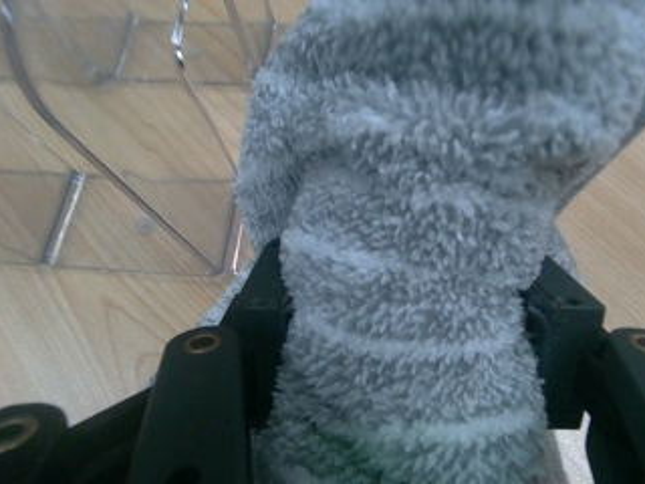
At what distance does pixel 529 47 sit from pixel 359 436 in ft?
0.20

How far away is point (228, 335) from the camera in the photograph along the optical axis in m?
0.07

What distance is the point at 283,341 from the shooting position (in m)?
0.07

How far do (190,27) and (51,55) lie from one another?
0.08 metres

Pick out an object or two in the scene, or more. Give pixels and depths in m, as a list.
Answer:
- sock (436, 122): 0.065 m

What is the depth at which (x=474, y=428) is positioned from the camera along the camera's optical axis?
0.203 feet

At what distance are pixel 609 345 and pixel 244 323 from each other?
58 millimetres

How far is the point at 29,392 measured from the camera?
0.597ft

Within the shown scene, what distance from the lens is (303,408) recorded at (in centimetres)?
7.0

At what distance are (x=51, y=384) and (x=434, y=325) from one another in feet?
0.57

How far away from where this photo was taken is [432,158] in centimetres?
6.7

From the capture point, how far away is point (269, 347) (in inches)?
2.93

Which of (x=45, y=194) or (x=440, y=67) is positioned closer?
(x=440, y=67)

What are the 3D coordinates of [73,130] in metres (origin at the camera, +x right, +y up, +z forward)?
(-0.124, 0.056, 0.229)

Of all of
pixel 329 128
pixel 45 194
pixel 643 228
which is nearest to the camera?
pixel 329 128

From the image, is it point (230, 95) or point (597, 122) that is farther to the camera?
point (230, 95)

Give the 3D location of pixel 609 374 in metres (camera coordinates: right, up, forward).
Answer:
(0.043, -0.020, 0.062)

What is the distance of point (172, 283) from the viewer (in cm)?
19.2
